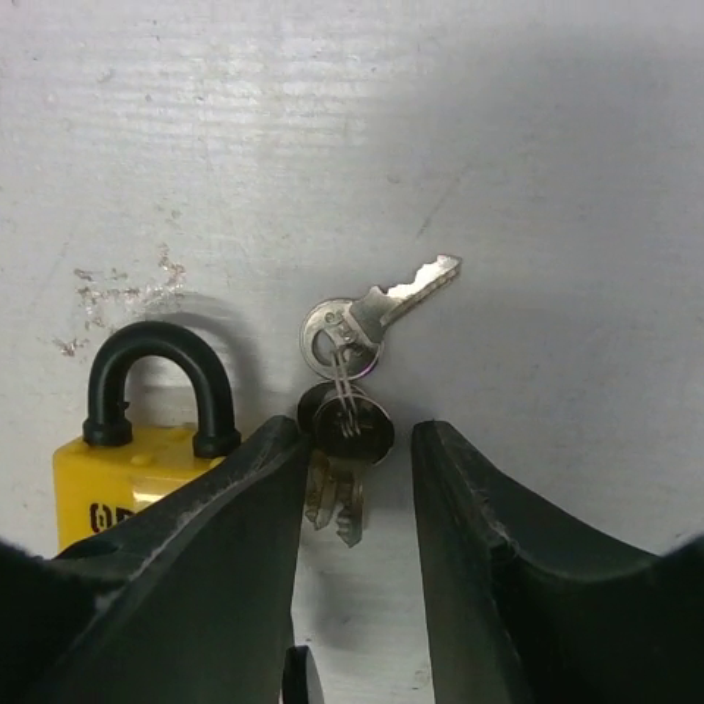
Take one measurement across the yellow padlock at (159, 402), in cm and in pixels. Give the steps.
Actual size ≈ 4.3 cm
Edge pixels: (53, 464), (222, 366)
Size in the image = √((222 − 53)² + (464 − 366)²) = 195 px
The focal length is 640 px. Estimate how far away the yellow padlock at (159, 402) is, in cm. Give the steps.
Distance from the camera = focal length × actual size ÷ size in the image = 640 × 4.3 ÷ 195 = 14.1 cm
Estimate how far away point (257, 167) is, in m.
0.135
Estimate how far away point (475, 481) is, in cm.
10.1
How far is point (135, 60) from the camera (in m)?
0.130
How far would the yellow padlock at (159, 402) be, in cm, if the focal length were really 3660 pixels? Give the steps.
Distance from the camera = focal length × actual size ÷ size in the image = 3660 × 4.3 ÷ 195 = 80.7 cm
